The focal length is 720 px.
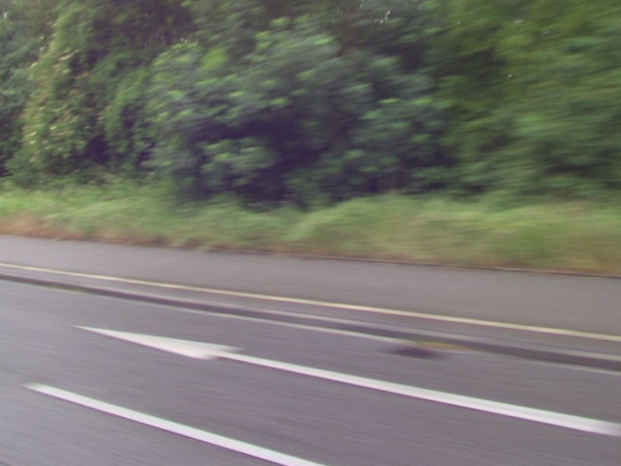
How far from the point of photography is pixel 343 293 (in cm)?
875

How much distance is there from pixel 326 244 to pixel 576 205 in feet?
11.1

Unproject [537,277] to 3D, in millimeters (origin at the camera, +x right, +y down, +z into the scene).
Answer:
(2666, 492, 9312)

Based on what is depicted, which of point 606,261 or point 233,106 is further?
point 233,106

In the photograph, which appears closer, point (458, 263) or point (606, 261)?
point (606, 261)

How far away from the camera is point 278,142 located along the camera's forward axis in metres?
13.3

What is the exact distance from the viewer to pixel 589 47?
11134mm

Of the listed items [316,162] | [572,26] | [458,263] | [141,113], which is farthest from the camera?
[141,113]

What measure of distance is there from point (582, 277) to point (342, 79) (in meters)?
5.59

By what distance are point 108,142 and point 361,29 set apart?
9727mm

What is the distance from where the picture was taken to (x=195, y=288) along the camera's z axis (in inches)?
363

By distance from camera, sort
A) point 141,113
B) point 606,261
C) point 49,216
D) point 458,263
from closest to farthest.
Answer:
1. point 606,261
2. point 458,263
3. point 49,216
4. point 141,113

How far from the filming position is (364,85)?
13395mm

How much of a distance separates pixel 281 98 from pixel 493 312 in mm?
6141

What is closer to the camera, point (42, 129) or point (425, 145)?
point (425, 145)

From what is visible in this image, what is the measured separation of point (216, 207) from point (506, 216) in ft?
18.3

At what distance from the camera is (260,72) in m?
14.0

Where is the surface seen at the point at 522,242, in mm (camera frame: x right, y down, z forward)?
(2641, 96, 9800)

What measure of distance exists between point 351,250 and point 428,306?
3067 mm

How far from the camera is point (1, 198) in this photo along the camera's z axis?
18558mm

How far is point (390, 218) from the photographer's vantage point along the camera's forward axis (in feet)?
36.0

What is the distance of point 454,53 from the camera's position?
15479mm

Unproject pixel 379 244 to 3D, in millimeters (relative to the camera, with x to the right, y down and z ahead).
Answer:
(955, 161, 10802)
